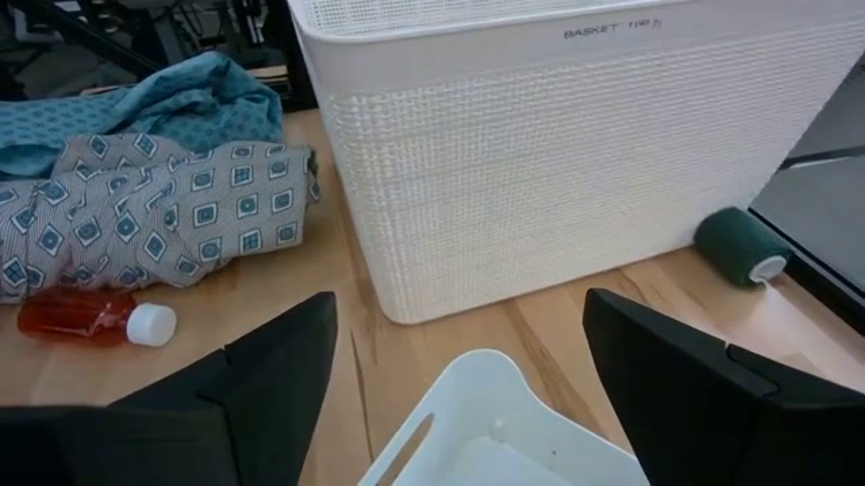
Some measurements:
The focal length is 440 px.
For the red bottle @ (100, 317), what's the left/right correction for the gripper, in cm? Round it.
25 to the left

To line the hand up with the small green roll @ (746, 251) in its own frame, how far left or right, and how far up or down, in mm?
233 to the right, 69 down

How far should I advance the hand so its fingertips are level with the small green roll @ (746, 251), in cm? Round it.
22

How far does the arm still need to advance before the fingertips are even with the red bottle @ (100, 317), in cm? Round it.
19

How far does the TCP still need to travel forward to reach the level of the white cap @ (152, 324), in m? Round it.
0.18

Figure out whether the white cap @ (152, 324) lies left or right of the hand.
left

